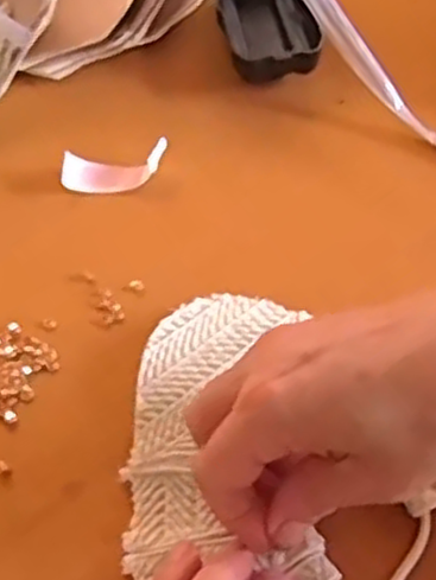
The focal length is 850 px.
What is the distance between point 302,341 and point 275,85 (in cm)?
24.1

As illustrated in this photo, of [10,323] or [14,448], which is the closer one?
[14,448]

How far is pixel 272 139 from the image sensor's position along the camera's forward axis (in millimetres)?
464

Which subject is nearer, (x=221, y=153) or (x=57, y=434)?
(x=57, y=434)

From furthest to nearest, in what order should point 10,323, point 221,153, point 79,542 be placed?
point 221,153 → point 10,323 → point 79,542

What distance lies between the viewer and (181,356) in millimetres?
373

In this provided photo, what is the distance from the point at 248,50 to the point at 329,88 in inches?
2.53

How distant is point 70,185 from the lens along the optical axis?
0.45 metres

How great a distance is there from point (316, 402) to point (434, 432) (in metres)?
0.04

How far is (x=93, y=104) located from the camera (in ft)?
1.61

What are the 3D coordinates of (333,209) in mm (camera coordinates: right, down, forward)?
(57, -40, 431)

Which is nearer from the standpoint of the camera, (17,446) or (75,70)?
(17,446)

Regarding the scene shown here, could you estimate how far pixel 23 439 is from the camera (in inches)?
14.30

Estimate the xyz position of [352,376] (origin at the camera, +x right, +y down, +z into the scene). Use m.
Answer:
(0.042, 0.027, 0.271)

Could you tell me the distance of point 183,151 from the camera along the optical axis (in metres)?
0.46

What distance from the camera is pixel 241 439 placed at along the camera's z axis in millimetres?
291

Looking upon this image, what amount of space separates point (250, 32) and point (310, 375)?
1.031ft

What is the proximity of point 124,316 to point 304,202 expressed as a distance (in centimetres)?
10.9

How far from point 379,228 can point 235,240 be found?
0.07 meters

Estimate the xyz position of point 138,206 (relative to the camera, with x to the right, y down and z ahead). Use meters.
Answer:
(-0.041, -0.043, 0.440)

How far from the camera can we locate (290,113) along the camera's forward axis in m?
0.48

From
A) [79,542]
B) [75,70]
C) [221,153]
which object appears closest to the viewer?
[79,542]

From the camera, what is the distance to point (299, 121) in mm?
474
